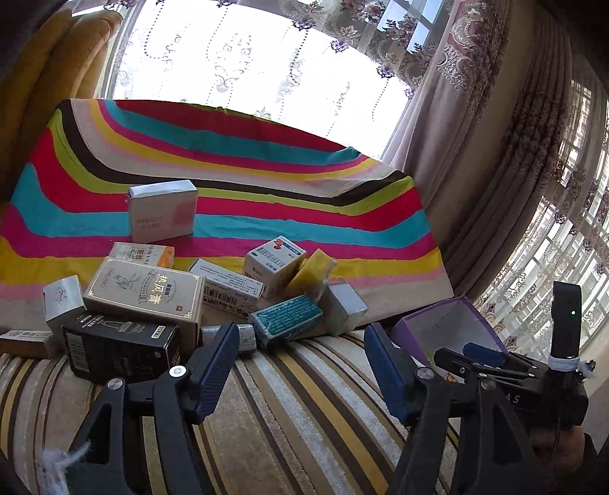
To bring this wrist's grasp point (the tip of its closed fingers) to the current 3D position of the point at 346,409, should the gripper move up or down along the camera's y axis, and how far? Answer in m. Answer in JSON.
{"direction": "down", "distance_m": 0.066}

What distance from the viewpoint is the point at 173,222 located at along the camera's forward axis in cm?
26.1

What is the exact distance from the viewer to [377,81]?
61.3 cm

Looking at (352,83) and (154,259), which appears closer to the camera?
(154,259)

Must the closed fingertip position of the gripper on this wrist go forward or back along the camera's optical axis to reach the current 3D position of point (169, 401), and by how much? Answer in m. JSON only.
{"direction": "back", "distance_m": 0.074}

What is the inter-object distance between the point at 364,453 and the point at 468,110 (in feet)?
2.87

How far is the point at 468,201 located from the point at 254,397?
1170mm

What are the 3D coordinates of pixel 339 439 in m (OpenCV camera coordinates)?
(0.024, 0.108, 0.114)

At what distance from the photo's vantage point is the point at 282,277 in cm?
25.4

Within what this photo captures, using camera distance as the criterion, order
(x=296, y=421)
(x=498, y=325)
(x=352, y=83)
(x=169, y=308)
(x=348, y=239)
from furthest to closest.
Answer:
(x=498, y=325) > (x=352, y=83) > (x=348, y=239) > (x=169, y=308) > (x=296, y=421)

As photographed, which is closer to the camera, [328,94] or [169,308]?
[169,308]

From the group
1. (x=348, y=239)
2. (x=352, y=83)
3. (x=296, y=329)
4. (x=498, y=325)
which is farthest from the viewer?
(x=498, y=325)

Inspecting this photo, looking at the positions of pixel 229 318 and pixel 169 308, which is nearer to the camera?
pixel 169 308

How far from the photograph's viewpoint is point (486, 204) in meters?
0.82

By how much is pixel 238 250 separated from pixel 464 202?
41.15 inches

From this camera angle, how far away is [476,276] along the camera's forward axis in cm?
86.8

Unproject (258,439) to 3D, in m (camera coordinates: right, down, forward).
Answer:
(-0.024, 0.100, 0.104)

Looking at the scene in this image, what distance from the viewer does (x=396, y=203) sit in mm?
574

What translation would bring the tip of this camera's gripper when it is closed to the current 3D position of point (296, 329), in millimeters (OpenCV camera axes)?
(-4, 26, 80)

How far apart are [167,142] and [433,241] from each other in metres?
0.73

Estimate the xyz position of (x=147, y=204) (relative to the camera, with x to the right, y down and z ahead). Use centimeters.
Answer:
(-17.3, -6.7, 21.9)

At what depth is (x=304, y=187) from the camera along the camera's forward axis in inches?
24.73

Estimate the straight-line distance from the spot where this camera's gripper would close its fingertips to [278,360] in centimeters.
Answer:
7.6

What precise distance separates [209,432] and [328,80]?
846 mm

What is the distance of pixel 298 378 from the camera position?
0.16 metres

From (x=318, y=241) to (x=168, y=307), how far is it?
0.29 meters

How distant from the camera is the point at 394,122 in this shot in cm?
74.7
